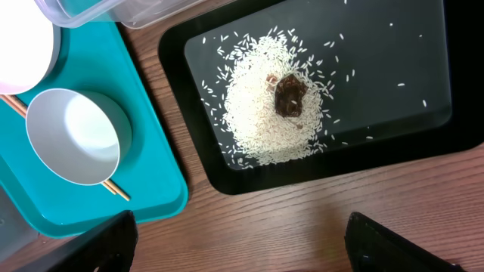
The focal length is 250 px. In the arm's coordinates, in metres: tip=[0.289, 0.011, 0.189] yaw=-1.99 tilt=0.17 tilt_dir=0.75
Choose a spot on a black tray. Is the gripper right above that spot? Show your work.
Black tray: at (416, 133)
Spot straight below the gripper: (268, 107)
Gap right in the image ≈ 0.155 m
Gap up in the image ≈ -0.022 m
Image right, in the arm's axes = (cos(yaw), sin(yaw)) = (cos(-1.99), sin(-1.99)) = (-0.407, -0.913)
Image up, in the arm's axes = (-sin(yaw), cos(yaw)) = (0.913, -0.407)
Move = gap right · image right + gap up · image up = 0.155 · (-0.407, -0.913) + (-0.022) · (0.913, -0.407) = (-0.083, -0.133) m
Goal = tip + move = (0.289, 0.011) + (-0.083, -0.133) = (0.206, -0.122) m
Distance to move = √((-0.083)² + (-0.133)²) = 0.157 m
Lined up (within 0.02 m)? 0.157 ≥ 0.02, so no
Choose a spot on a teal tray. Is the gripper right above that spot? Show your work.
Teal tray: at (63, 207)
Spot straight below the gripper: (268, 107)
Gap right in the image ≈ -0.324 m
Gap up in the image ≈ -0.184 m
Image right, in the arm's axes = (cos(yaw), sin(yaw)) = (cos(-1.99), sin(-1.99)) = (-0.407, -0.913)
Image up, in the arm's axes = (-sin(yaw), cos(yaw)) = (0.913, -0.407)
Move = gap right · image right + gap up · image up = -0.324 · (-0.407, -0.913) + (-0.184) · (0.913, -0.407) = (-0.036, 0.371) m
Goal = tip + move = (0.289, 0.011) + (-0.036, 0.371) = (0.253, 0.382) m
Distance to move = √((-0.036)² + 0.371²) = 0.373 m
Lined up (within 0.02 m)? 0.373 ≥ 0.02, so no
